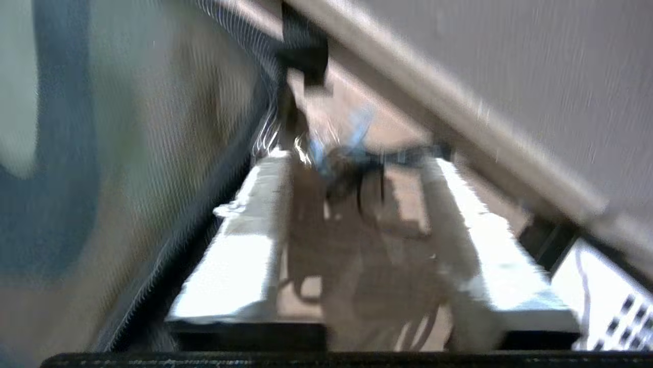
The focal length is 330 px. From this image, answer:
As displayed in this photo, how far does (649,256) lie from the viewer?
0.825 ft

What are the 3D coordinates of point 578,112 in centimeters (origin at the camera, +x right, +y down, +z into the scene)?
(15.2, -4.3, 19.5)

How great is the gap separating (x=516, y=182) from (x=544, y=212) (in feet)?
0.137

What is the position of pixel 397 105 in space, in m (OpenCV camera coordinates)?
(0.058, -0.065, 0.270)

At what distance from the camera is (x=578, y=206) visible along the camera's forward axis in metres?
0.251

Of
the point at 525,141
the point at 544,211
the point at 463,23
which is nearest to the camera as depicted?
the point at 463,23

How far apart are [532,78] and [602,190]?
0.103 meters

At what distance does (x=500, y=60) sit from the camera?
0.191m

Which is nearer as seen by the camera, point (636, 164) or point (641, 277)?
point (636, 164)

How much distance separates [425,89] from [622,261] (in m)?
0.213

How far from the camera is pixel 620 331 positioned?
26.1 cm

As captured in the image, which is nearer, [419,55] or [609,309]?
[419,55]

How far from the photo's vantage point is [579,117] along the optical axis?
196mm

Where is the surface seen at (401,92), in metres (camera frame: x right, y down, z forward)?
(0.060, -0.074, 0.263)

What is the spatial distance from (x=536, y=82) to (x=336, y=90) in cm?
13.9

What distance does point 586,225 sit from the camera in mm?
261

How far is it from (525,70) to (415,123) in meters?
0.097

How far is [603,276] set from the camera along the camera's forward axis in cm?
25.8

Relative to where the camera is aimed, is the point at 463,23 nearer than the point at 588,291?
Yes

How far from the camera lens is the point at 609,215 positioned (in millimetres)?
241

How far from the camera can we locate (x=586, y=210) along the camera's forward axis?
249 millimetres

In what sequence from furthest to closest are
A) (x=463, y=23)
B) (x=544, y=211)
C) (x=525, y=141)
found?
(x=544, y=211) > (x=525, y=141) > (x=463, y=23)

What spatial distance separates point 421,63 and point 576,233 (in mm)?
198
